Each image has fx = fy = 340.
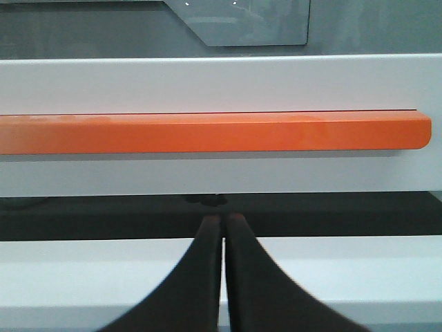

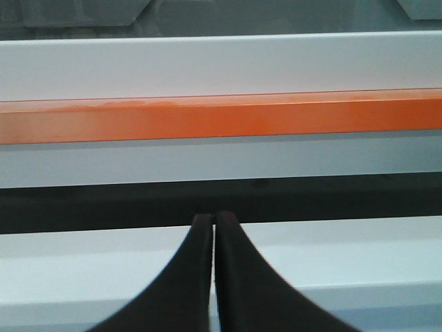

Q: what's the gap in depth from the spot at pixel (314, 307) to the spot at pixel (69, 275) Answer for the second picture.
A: ~16.2 centimetres
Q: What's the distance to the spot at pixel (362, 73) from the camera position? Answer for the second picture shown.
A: ~22.5 centimetres
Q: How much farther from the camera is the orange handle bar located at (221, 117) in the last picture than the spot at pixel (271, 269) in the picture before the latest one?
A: 12.7 centimetres
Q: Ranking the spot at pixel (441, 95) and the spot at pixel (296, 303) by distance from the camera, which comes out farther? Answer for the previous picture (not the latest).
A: The spot at pixel (441, 95)
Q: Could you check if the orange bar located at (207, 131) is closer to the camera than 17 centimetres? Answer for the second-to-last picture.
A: Nope
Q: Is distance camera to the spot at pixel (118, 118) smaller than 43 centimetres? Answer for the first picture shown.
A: Yep
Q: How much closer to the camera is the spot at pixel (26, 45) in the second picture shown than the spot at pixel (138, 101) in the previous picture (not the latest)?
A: 3.6 centimetres
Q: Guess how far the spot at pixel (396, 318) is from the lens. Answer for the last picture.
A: ~23.0 centimetres
